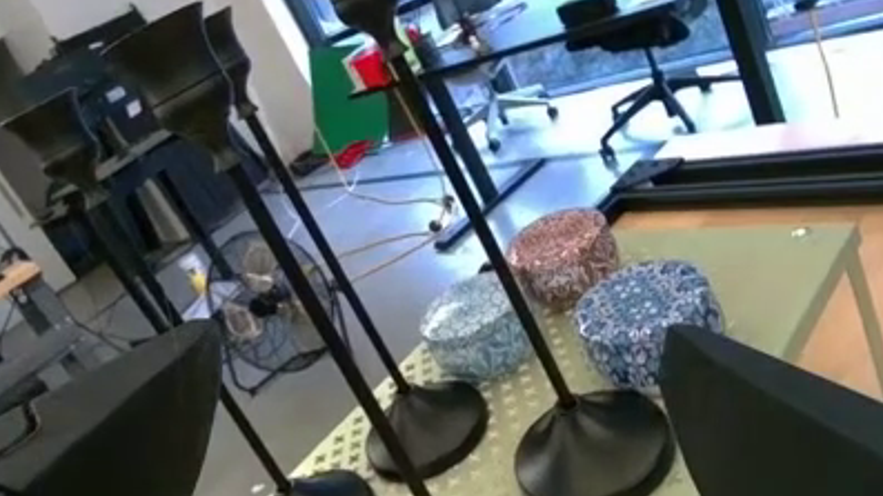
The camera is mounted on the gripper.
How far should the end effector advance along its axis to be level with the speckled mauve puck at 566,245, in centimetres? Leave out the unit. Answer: 29.1
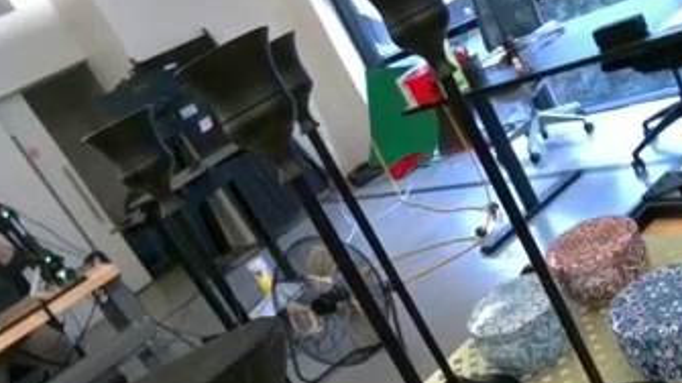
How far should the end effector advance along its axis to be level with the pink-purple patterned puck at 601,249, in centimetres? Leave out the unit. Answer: 28.8
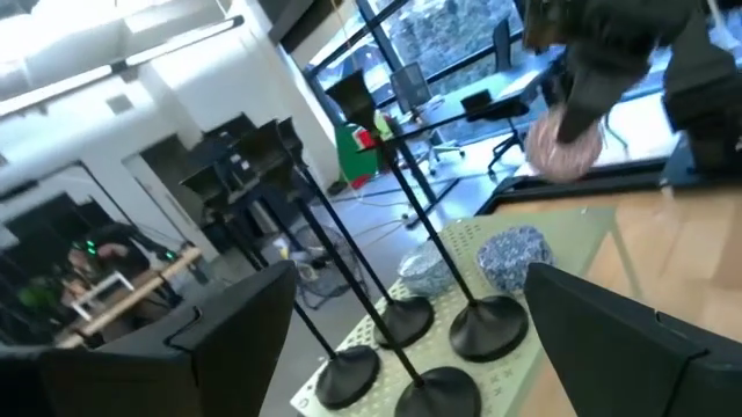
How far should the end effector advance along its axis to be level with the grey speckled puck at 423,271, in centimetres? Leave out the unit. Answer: 25.3
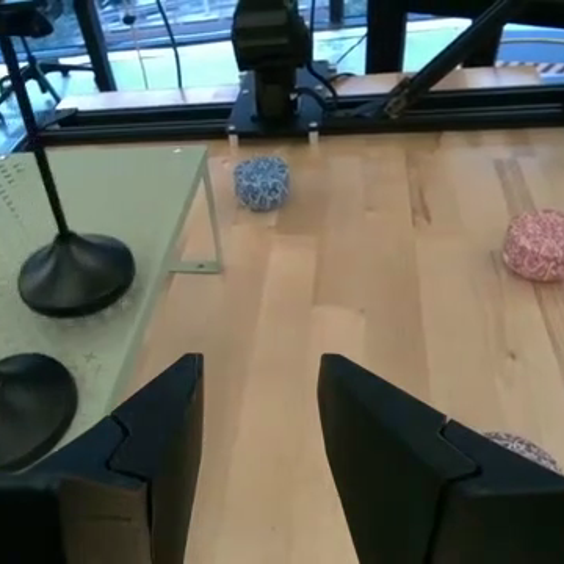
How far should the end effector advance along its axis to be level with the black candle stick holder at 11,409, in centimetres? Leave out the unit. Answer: 11.1
